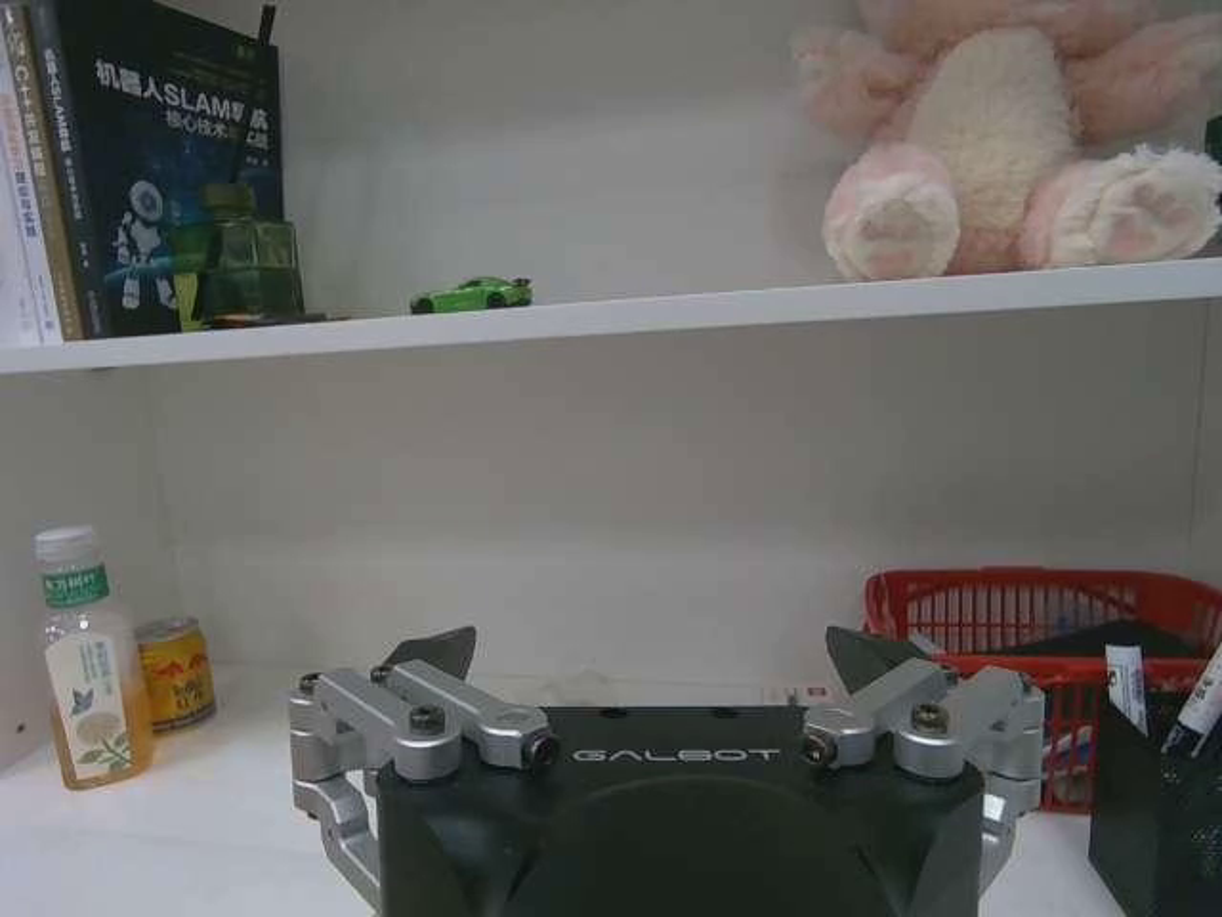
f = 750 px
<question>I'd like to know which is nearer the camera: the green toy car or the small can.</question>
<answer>Between the green toy car and the small can, the lens is nearest to the green toy car.</answer>
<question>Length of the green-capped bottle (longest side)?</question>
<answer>Judging from the image, the green-capped bottle is about 20.5 cm long.</answer>
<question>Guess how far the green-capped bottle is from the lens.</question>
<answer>The green-capped bottle appears at a camera distance of 57.6 cm.</answer>
